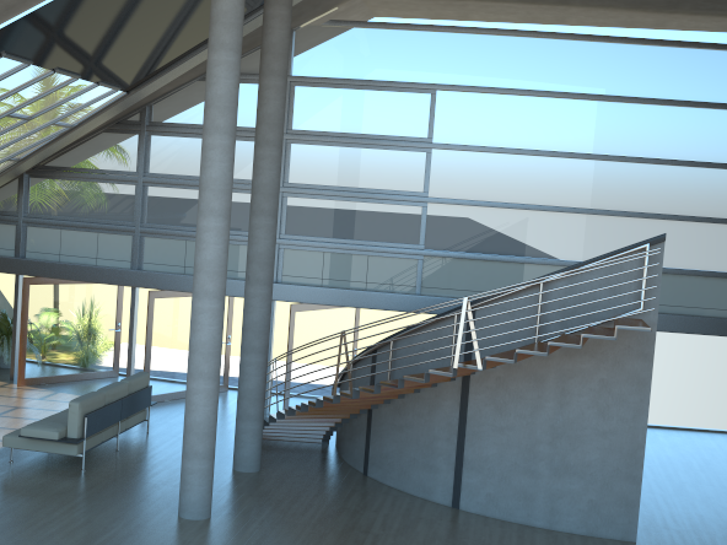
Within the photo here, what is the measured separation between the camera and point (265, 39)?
46.9 ft

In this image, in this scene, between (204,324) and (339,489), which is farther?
(339,489)

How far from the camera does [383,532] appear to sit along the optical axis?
12500 mm

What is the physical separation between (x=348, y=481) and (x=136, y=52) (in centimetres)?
676

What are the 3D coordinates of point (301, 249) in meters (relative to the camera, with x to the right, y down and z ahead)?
(-1.05, -0.38, 18.43)

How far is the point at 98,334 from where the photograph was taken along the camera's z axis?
810 inches

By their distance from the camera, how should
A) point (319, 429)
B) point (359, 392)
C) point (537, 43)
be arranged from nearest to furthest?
point (359, 392) → point (319, 429) → point (537, 43)

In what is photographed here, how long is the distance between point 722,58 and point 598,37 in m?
2.07

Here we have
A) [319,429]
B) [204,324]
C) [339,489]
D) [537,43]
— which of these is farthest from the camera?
[537,43]

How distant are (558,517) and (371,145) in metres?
7.49

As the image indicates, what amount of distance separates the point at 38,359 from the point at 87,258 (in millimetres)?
2082

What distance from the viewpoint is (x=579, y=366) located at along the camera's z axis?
13.0 m

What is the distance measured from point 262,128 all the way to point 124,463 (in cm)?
487

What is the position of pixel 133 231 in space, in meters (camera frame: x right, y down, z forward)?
(-4.04, -0.72, 18.97)

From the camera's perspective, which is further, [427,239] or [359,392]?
[427,239]

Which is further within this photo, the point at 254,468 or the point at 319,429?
the point at 319,429

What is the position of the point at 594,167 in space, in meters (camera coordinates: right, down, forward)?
(3.80, -1.72, 18.09)

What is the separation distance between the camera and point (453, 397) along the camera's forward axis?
13724 mm

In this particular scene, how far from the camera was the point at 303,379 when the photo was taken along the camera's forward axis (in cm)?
1854

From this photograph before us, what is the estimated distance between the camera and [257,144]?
14.4 metres

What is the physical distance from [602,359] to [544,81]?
6.61m

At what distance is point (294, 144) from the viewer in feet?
60.3

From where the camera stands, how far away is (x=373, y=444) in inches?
584
